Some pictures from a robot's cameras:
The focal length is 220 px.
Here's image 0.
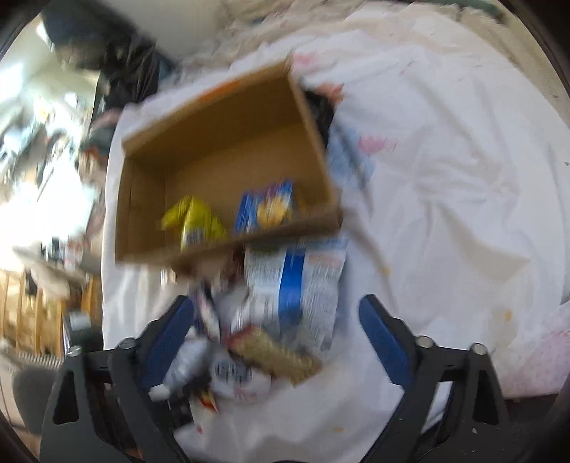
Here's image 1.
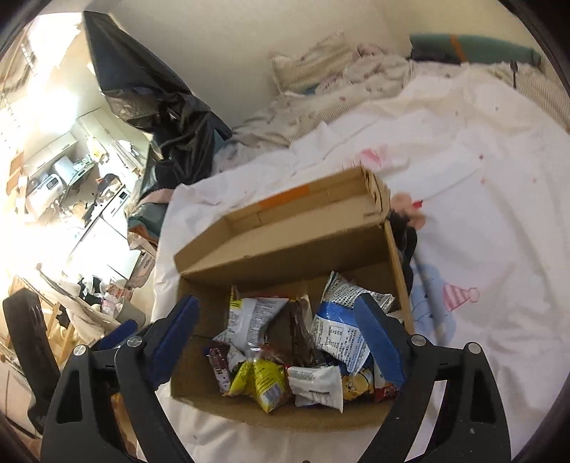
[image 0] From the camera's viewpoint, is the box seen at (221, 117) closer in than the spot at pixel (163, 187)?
yes
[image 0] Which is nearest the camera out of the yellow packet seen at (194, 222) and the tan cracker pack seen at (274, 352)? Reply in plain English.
Looking at the yellow packet seen at (194, 222) and the tan cracker pack seen at (274, 352), the camera sits closer to the tan cracker pack.
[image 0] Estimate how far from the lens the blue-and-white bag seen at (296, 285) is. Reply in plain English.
The camera depth at the blue-and-white bag seen at (296, 285) is 17.8 cm.
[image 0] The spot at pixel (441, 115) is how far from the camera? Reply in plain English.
From the look of it, the spot at pixel (441, 115) is 20.9 cm from the camera.
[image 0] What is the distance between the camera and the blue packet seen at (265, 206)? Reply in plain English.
From where the picture was taken, the blue packet seen at (265, 206) is about 24.2 cm away.
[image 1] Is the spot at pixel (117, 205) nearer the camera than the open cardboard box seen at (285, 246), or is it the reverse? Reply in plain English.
Of the spot at pixel (117, 205) and the open cardboard box seen at (285, 246), nearest the camera position is the open cardboard box seen at (285, 246).
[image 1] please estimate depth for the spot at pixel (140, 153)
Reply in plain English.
Looking through the camera, the spot at pixel (140, 153) is about 275.7 cm away.
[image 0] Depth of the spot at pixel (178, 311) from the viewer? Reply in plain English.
The spot at pixel (178, 311) sits 9.3 cm from the camera.
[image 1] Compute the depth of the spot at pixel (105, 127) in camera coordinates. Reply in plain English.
The distance between the lens and the spot at pixel (105, 127) is 223.2 cm.
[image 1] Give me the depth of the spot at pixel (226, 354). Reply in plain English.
The spot at pixel (226, 354) sits 26.4 cm from the camera.
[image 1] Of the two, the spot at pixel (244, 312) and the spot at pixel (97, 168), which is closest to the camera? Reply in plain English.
Between the spot at pixel (244, 312) and the spot at pixel (97, 168), the one closer to the camera is the spot at pixel (244, 312).
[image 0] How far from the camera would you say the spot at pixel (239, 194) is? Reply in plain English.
Looking through the camera, the spot at pixel (239, 194) is about 30.4 cm away.
